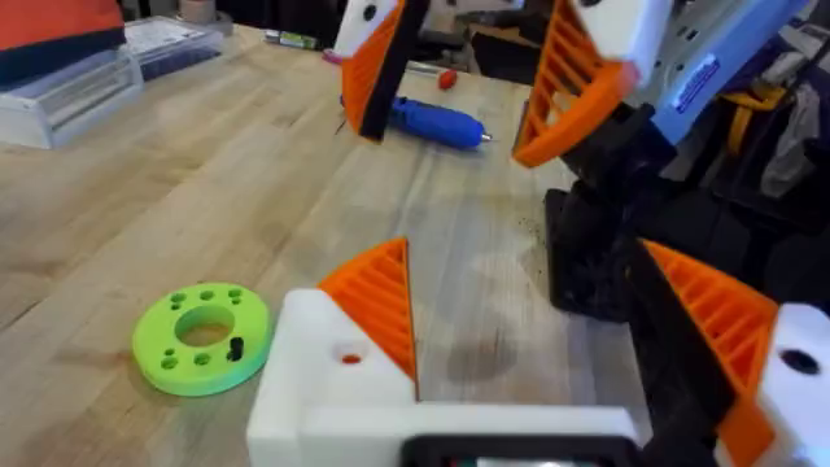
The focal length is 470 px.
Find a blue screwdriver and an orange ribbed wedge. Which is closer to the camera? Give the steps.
Blue screwdriver: at (433, 121), depth ≈ 61.9 cm
Orange ribbed wedge: at (378, 304), depth ≈ 15.4 cm
Compare the depths: 15.4 < 61.9
Closer to the camera: orange ribbed wedge
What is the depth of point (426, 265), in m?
0.440
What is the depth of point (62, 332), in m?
0.326
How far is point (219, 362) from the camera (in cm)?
30.3
